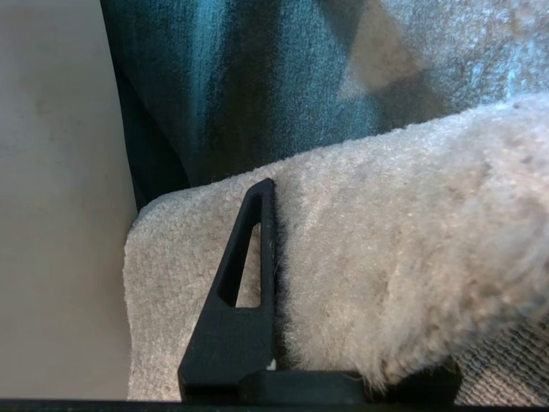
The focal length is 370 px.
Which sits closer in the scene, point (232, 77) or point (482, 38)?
point (482, 38)

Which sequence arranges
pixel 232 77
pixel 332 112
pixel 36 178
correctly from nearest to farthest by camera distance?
1. pixel 36 178
2. pixel 332 112
3. pixel 232 77

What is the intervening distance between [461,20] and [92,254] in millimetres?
193

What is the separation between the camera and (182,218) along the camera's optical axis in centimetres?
15.1

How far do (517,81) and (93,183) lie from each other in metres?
0.174

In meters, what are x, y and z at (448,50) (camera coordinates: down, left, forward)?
(-0.066, -0.074, 0.158)

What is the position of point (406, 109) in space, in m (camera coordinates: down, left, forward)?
(-0.048, -0.066, 0.184)

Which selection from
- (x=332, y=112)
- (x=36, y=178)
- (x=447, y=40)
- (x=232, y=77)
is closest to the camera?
(x=36, y=178)

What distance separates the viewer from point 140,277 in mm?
163

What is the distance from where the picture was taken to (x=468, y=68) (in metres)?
0.153

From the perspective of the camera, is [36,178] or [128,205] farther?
[128,205]

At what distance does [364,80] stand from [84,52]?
5.54 inches

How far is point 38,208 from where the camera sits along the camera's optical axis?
0.458ft

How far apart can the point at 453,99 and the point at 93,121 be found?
5.87 inches

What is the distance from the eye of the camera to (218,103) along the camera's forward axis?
362mm

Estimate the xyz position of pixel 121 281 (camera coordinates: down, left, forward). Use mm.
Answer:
(39, 79, 188)

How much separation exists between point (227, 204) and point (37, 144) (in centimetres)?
6.7

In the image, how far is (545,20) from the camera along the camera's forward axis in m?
0.126

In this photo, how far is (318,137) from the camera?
9.87 inches

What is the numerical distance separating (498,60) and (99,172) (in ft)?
0.548

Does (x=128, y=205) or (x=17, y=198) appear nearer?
(x=17, y=198)

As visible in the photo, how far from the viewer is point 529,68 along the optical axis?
0.135 metres

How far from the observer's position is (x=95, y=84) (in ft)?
0.422
